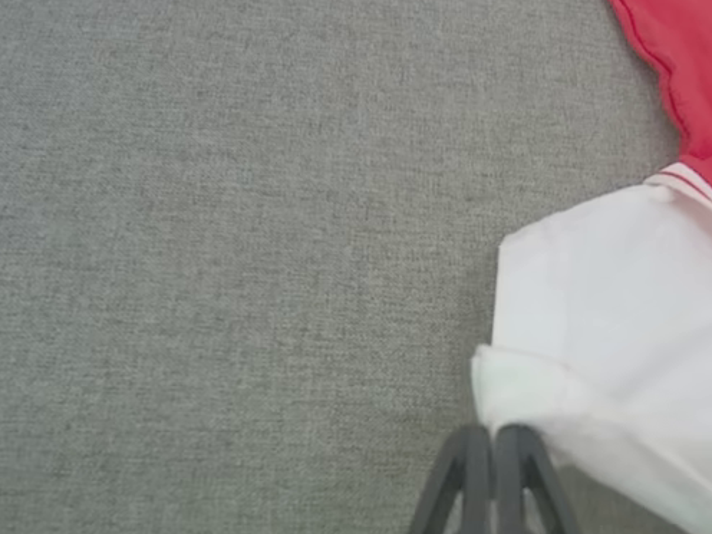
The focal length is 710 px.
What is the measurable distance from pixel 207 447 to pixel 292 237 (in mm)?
59

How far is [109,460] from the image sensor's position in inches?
6.82

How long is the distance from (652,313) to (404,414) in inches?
2.60

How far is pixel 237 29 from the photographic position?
0.244 m

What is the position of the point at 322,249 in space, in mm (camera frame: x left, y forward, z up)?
(9, 197, 5)

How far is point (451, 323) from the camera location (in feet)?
0.608

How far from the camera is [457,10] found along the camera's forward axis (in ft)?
0.831

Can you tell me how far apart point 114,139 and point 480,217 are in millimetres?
105

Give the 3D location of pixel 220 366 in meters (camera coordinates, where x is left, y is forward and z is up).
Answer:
(0.033, 0.182, -0.025)

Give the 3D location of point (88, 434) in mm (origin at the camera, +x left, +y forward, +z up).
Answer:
(61, 176, -39)

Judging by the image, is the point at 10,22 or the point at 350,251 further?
the point at 10,22

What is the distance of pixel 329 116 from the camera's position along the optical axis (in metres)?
0.222

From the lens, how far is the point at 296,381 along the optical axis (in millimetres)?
179

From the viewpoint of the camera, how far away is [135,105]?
8.83 inches

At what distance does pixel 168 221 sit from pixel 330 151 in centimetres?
4.9

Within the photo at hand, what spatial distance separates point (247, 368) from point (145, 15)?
0.429 ft

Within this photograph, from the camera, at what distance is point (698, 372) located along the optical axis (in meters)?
0.151

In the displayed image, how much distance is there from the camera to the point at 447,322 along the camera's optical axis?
185 mm

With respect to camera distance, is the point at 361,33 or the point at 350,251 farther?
the point at 361,33

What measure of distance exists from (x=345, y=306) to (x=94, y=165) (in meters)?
0.081

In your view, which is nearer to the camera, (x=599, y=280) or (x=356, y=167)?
(x=599, y=280)
